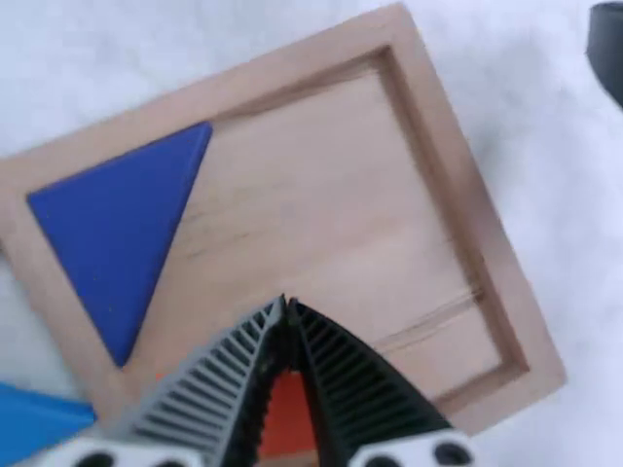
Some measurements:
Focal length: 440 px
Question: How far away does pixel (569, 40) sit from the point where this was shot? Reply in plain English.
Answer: The camera is separated from pixel (569, 40) by 13.0 centimetres.

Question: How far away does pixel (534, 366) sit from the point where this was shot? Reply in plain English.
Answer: The camera is separated from pixel (534, 366) by 12.7 centimetres.

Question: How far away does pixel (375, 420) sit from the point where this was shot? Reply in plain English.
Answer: The camera is separated from pixel (375, 420) by 8.2 centimetres.

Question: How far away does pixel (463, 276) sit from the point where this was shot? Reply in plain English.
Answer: The camera is separated from pixel (463, 276) by 12.7 centimetres.

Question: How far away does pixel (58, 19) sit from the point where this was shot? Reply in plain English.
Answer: The camera is separated from pixel (58, 19) by 11.4 centimetres.

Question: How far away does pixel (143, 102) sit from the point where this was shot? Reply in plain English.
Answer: The camera is separated from pixel (143, 102) by 11.7 centimetres.

